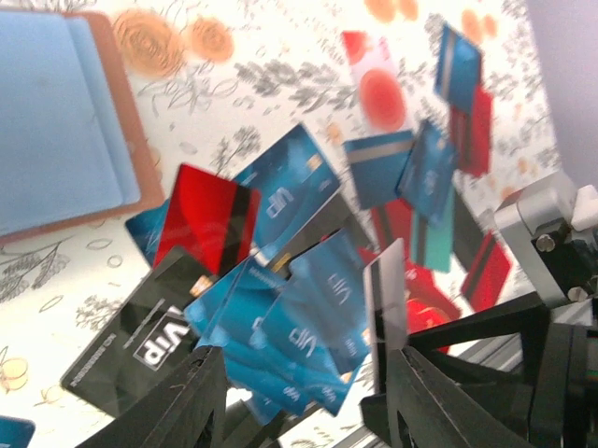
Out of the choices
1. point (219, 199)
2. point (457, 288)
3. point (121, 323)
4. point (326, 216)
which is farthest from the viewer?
point (457, 288)

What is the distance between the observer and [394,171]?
1.090 ft

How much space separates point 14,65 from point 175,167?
0.084 m

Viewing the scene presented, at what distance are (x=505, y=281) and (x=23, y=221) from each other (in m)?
0.410

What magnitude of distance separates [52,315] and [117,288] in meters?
0.030

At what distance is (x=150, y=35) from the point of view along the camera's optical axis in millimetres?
227

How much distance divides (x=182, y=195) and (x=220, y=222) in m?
0.027

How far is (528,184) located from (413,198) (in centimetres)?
21.1

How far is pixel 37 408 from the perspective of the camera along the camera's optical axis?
17.8cm

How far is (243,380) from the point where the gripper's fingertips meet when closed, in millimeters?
149

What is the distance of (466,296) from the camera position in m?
0.370

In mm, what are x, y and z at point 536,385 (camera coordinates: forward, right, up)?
(137, 81, -55)

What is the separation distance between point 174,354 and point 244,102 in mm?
156

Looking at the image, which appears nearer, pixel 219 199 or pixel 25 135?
pixel 25 135

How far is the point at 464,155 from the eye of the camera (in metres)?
0.392

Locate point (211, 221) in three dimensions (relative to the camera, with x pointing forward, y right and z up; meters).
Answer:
(0.234, -0.051, 0.001)

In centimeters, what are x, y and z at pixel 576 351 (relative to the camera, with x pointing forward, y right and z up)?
(15.0, 10.4, -4.8)

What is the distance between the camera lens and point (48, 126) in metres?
0.183

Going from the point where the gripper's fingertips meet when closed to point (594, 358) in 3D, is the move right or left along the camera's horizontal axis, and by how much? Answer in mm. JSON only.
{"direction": "right", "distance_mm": 104}

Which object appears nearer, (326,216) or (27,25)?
(27,25)

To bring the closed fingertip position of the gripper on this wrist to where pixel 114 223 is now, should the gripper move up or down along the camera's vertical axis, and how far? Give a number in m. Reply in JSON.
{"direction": "up", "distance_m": 0.034}

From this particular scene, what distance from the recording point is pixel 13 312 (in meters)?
0.177

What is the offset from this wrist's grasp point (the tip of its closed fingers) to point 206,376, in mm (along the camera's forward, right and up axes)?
(-11, -21, 2)

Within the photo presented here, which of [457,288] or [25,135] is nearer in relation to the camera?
[25,135]

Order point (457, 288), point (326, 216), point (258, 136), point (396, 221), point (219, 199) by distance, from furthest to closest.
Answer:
point (457, 288) → point (396, 221) → point (326, 216) → point (258, 136) → point (219, 199)

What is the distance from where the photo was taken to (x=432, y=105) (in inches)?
14.67

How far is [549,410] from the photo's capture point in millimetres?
127
